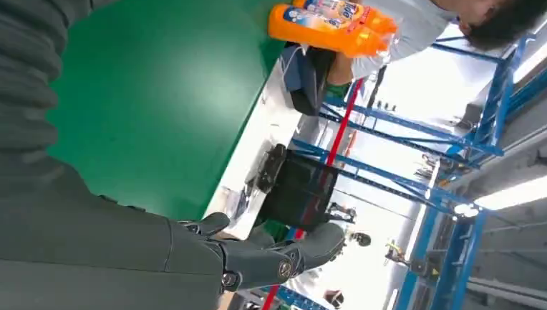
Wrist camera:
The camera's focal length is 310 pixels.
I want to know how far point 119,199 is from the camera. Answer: 47.6 cm
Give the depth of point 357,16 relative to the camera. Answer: 77.4 cm
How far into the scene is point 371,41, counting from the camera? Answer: 68.2 cm
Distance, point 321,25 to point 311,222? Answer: 154.2 cm
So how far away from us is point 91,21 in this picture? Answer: 32.9 cm
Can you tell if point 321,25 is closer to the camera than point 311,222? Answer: yes
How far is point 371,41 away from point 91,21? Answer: 55.3 cm
